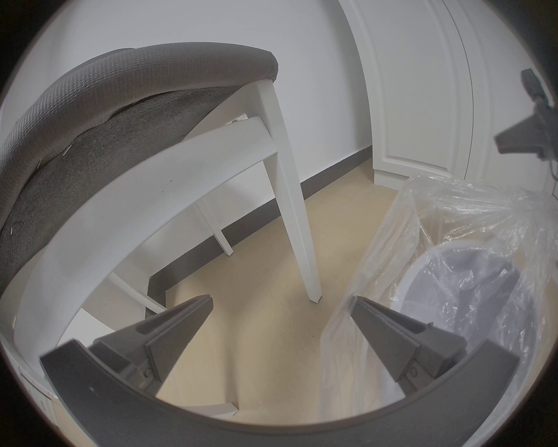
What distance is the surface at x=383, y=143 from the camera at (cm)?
51.1 cm

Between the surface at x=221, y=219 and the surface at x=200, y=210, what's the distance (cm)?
10.7 cm

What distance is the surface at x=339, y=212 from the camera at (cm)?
59.0 cm

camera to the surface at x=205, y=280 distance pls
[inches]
19.7 in

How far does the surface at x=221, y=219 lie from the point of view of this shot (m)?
0.549 m

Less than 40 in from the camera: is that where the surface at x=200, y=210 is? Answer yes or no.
yes

